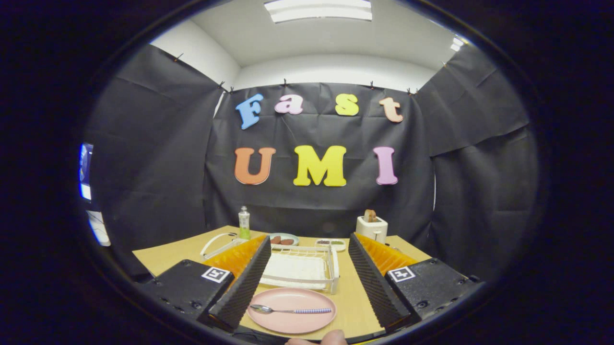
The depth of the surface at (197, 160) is 92.2 centimeters.
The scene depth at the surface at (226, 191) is 99.6 centimeters.
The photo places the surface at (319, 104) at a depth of 109.9 centimeters.
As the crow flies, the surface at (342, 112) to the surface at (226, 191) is 110.9 centimeters.
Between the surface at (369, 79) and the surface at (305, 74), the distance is 63.4 centimeters.
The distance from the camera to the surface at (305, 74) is 120.7 centimeters.
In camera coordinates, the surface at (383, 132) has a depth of 104.5 centimeters.
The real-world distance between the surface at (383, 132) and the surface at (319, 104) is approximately 56.3 centimeters.
